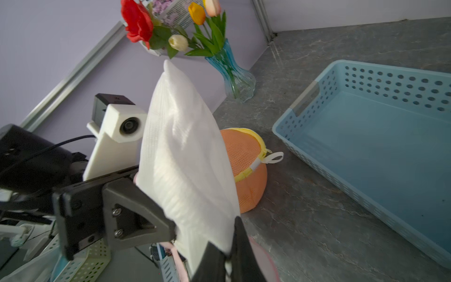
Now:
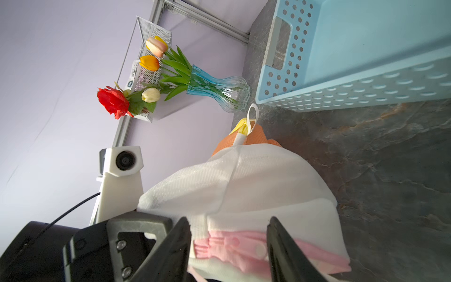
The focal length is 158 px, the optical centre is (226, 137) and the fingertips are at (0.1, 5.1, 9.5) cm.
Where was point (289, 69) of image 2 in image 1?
[301, 120]
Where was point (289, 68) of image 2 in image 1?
[301, 119]
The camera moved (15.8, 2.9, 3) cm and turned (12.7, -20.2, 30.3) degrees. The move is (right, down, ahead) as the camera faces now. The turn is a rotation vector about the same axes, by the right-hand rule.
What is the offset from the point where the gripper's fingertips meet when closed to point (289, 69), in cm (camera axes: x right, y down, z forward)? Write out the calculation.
Same point in image 1: (301, 120)
Lens distortion: small
With the camera's turn undone = (301, 120) rotated by (-12.7, 20.2, -30.3) degrees = (364, 94)
Parallax in x = 364 − 289 = 75 px
Pixels from centre = 364 − 226 = 138 px
Depth = (focal length × move right − pixels from centre × move ahead) / parallax = (158 × 15.8 − 138 × 3) / 75 = (2496.4 − 414) / 75 = 2082.4 / 75 = 27.8 cm
Right of the camera ≈ 11.2 cm
Down from the camera ≈ -11.0 cm
From the fingertips = (right, down, depth) − fingertips = (11.2, -11.0, 27.8) − (0.1, 5.1, 9.5) = (11.1, -16.1, 18.3) cm
Between the fingers? no
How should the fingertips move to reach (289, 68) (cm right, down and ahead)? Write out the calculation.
Same point in image 1: (301, 119)
Lens distortion: small
With the camera's turn undone = (301, 119) rotated by (-12.7, 20.2, -30.3) degrees = (363, 93)
Parallax in x = 363 − 289 = 74 px
Pixels from centre = 363 − 226 = 137 px
Depth = (focal length × move right − pixels from centre × move ahead) / parallax = (158 × 15.8 − 137 × 3) / 74 = (2496.4 − 411) / 74 = 2085.4 / 74 = 28.2 cm
Right of the camera ≈ 11.2 cm
Down from the camera ≈ -11.3 cm
From the fingertips = (right, down, depth) − fingertips = (11.2, -11.3, 28.2) − (0.1, 5.1, 9.5) = (11.1, -16.4, 18.7) cm
Between the fingers? no
